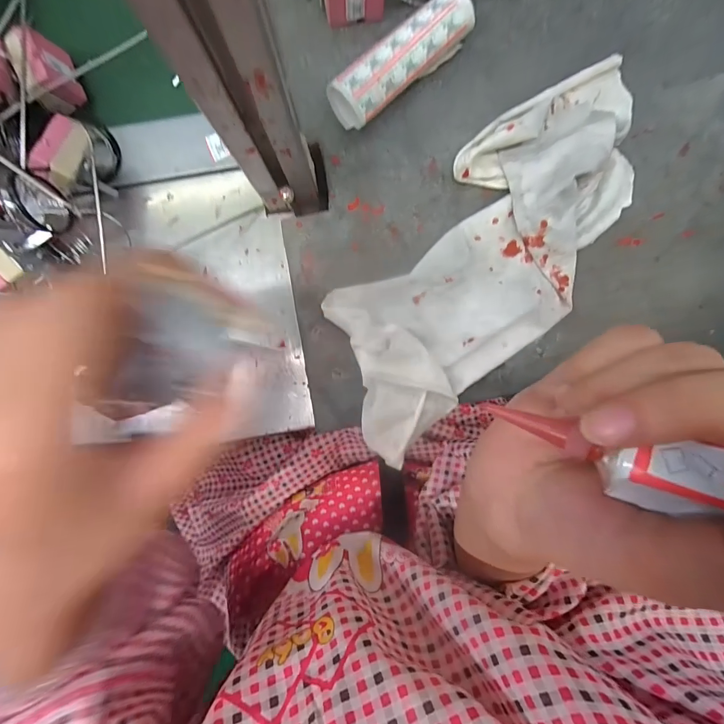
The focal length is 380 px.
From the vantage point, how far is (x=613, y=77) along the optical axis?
289mm

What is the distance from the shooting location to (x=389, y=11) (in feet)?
0.918

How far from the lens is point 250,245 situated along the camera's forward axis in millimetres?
307

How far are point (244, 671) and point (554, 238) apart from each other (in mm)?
333

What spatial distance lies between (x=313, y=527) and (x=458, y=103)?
1.261 ft

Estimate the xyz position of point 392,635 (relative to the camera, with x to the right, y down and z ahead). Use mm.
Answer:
(17, 152, 215)

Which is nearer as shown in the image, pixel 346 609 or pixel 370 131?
pixel 346 609

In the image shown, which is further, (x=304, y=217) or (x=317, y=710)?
(x=304, y=217)

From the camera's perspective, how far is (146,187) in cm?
30.0

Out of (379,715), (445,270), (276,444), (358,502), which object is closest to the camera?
(379,715)

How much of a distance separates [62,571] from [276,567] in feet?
0.905

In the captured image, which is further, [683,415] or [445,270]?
[445,270]

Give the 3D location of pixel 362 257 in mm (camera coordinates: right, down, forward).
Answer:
(1, -83, 298)

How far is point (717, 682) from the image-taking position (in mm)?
199

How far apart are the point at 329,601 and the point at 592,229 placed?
326 millimetres

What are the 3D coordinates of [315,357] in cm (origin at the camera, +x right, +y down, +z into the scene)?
(-3.7, -0.4, 30.2)

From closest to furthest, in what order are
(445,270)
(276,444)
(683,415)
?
(683,415) → (445,270) → (276,444)

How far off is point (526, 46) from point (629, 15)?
8.4 cm

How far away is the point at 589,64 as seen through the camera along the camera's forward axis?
285 millimetres

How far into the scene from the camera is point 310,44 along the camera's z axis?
28.6 centimetres

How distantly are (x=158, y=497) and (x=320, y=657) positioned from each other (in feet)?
0.430

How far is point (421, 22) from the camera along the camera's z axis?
0.259 m

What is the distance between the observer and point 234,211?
30.4 centimetres
